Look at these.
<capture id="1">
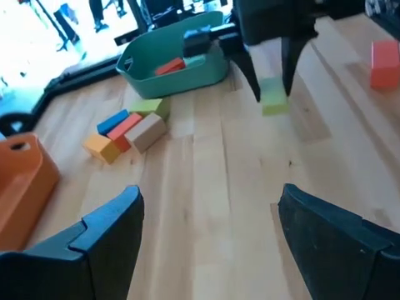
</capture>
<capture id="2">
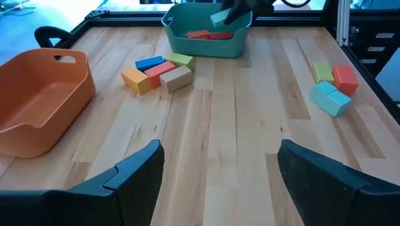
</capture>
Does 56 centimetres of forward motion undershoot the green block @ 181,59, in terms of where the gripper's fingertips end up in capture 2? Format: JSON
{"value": false}
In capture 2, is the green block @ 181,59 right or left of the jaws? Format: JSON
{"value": "left"}
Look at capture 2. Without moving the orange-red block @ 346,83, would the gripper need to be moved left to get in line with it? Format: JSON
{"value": false}
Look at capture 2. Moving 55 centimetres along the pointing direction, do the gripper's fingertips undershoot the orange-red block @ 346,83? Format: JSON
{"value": false}
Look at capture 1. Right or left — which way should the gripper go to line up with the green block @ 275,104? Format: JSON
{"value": "right"}
